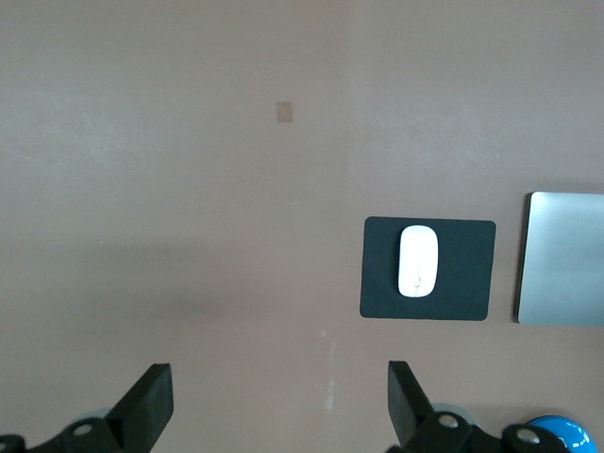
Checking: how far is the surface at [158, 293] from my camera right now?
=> 0.577 meters
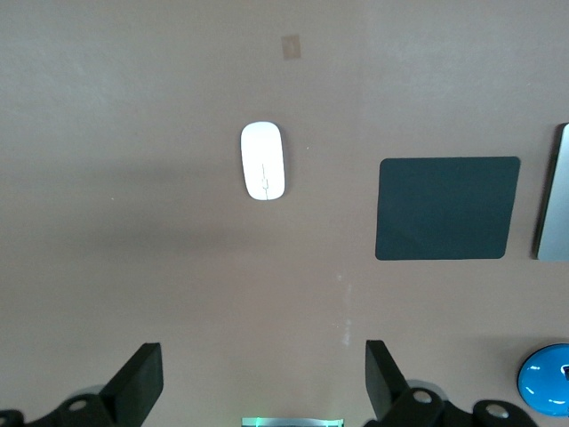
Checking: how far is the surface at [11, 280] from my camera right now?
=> 0.573 meters
